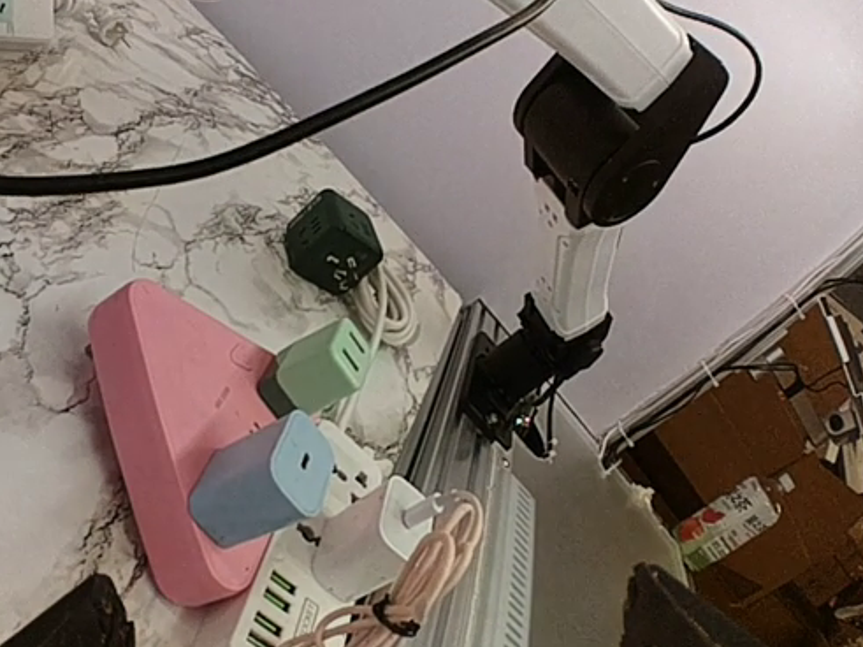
- Making a collage where they overlap and the real depth order is kept, which of the black cube adapter at 331,245 or the green charger at 319,368 goes behind?
= the black cube adapter
- Would it be incorrect to say the black cube adapter at 331,245 sits farther from the lens than the green charger at 319,368?
= no
- Scanning this photo from bottom to top, which do you reach first, the green charger at 319,368 or the black cube adapter at 331,245?
= the green charger
